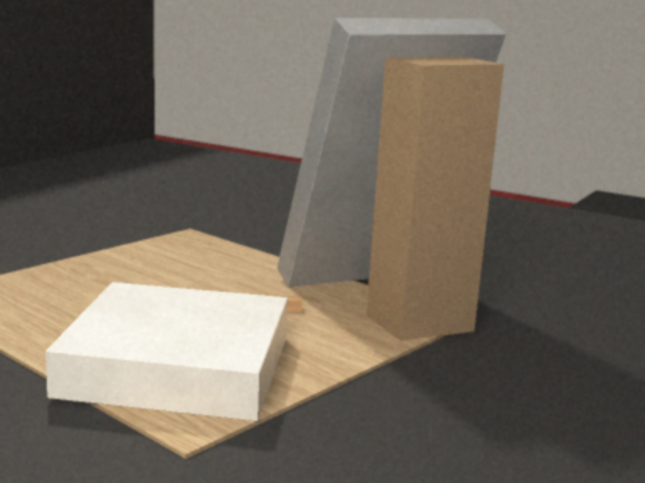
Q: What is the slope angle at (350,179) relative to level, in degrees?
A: Approx. 69 degrees
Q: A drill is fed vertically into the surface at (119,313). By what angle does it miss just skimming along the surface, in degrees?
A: Approx. 90 degrees
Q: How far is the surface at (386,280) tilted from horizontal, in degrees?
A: Approx. 90 degrees
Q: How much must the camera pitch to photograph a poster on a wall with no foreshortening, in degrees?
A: Approx. 17 degrees
